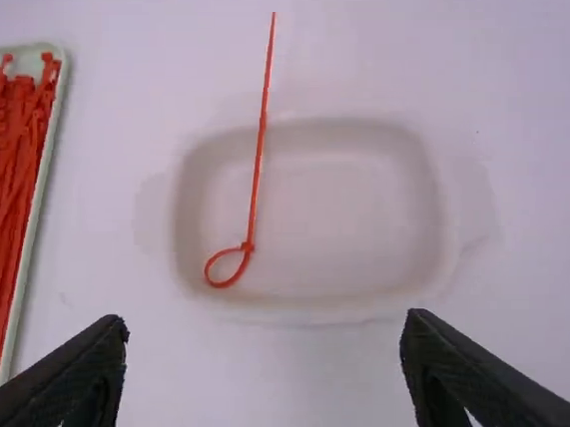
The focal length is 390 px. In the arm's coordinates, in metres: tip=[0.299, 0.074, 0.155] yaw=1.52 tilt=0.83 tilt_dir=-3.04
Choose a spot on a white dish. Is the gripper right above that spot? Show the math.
White dish: at (431, 199)
Spot straight below the gripper: (312, 338)
Offset right in the picture ≈ 0.087 m
Offset up in the picture ≈ 0.088 m
Picture right, in the arm's axes = (cos(yaw), sin(yaw)) = (cos(1.52), sin(1.52)) = (0.051, 0.999)
Picture up, in the arm's axes = (-sin(yaw), cos(yaw)) = (-0.999, 0.051)
Move = offset right × picture right + offset up × picture up = 0.087 × (0.051, 0.999) + 0.088 × (-0.999, 0.051) = (-0.083, 0.091) m
Goal = tip + move = (0.299, 0.074) + (-0.083, 0.091) = (0.216, 0.165) m
Distance to move = √((-0.083)² + 0.091²) = 0.123 m
Lined up (within 0.02 m)? 0.123 ≥ 0.02, so no
